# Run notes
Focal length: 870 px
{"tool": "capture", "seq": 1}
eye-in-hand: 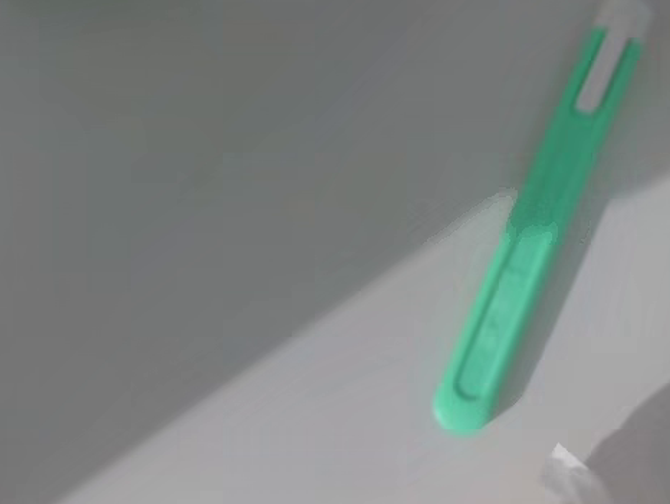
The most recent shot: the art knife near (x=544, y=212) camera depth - 23.7 cm
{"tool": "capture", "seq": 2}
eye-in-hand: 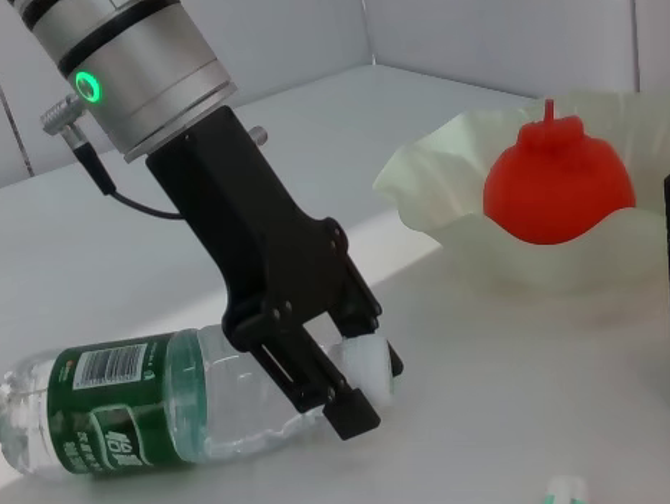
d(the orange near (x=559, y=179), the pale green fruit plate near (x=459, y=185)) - 9.1 cm
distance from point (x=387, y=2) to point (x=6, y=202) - 44.8 cm
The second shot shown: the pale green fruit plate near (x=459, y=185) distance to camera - 57.5 cm
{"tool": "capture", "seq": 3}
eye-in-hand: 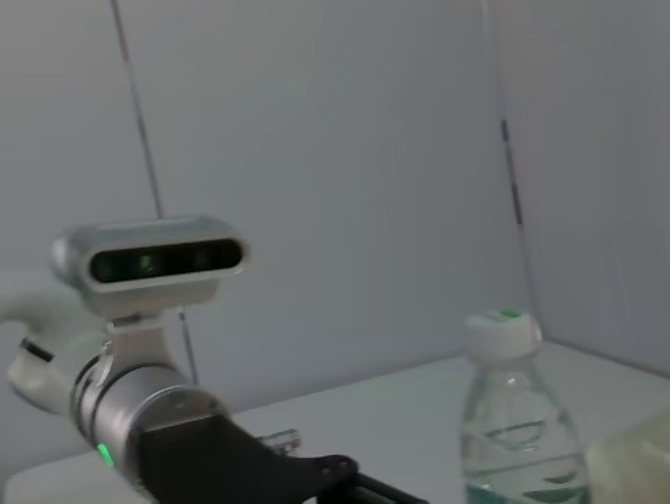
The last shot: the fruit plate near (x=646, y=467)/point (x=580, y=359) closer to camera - the fruit plate near (x=646, y=467)
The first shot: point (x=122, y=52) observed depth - 27.3 cm
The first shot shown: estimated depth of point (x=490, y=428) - 23.1 cm
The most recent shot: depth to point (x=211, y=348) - 93.3 cm
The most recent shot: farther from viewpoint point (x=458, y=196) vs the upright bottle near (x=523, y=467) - point (x=458, y=196)
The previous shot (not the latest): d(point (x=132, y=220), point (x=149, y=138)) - 41.1 cm
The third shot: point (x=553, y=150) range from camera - 95.5 cm
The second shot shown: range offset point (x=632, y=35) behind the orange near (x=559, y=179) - 16.0 cm
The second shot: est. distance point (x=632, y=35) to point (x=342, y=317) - 40.2 cm
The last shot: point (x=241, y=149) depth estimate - 91.3 cm
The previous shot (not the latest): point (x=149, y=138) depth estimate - 31.7 cm
